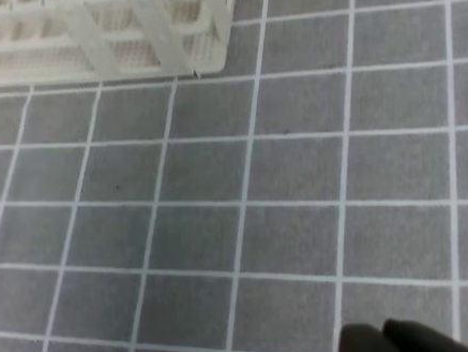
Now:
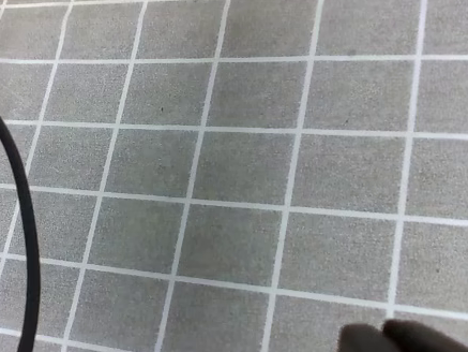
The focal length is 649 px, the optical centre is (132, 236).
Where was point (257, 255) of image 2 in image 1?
[211, 320]
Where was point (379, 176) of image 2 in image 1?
[318, 242]
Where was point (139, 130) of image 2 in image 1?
[97, 207]
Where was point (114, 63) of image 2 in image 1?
[71, 147]
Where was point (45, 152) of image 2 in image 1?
[8, 231]
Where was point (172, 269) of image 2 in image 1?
[132, 337]
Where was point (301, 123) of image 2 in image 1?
[245, 196]
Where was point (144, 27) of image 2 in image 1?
[98, 113]
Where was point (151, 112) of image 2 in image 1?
[107, 190]
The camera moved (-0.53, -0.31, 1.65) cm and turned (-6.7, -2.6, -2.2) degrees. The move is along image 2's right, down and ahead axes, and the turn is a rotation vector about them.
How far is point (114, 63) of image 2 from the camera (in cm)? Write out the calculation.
In image 1: (71, 147)
Lens distortion: small
Corrected for the turn = (71, 147) rotated by (6.7, 2.6, 2.2) degrees = (105, 67)
Parallax in x = 105 − 114 = -9 px, too small to triangulate
Depth ≈ 34.7 cm
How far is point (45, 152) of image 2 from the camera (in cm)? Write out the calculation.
In image 1: (8, 231)
Lens distortion: small
Corrected for the turn = (8, 231) rotated by (6.7, 2.6, 2.2) degrees = (39, 151)
Parallax in x = 39 − 45 = -6 px, too small to triangulate
Depth ≈ 34.6 cm
